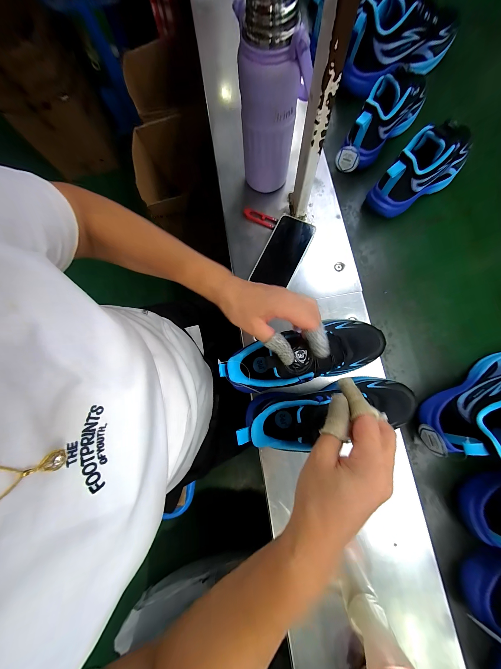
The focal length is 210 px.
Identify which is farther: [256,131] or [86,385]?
[256,131]

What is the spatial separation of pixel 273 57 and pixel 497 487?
66.0 centimetres

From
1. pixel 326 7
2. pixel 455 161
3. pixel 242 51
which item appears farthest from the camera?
pixel 455 161

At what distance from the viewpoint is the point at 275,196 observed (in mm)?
457

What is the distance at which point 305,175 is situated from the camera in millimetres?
344

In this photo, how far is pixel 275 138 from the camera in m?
0.342

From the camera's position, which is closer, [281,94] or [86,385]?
[86,385]

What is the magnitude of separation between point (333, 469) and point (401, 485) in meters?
0.549

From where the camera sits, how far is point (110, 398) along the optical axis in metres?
0.173

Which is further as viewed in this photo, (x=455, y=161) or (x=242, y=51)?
(x=455, y=161)

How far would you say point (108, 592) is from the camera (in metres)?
0.144

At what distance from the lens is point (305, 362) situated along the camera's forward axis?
0.267 m

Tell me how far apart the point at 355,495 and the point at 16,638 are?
200 mm

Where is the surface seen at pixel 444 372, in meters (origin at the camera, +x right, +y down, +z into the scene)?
(0.348, 0.069, 0.385)

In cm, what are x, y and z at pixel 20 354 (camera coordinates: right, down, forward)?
(-13.4, 1.1, 12.5)

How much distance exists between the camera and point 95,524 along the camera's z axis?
0.139 m

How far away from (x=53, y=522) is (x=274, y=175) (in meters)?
0.538

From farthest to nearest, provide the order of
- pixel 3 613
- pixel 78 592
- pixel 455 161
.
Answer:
1. pixel 455 161
2. pixel 78 592
3. pixel 3 613

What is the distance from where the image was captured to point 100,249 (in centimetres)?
25.4

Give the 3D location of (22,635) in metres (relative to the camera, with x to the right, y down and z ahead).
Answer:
(-0.113, 0.148, 0.106)

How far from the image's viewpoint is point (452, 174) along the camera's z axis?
1.414 ft

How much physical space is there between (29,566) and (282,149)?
0.539 m

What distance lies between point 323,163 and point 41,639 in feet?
2.203
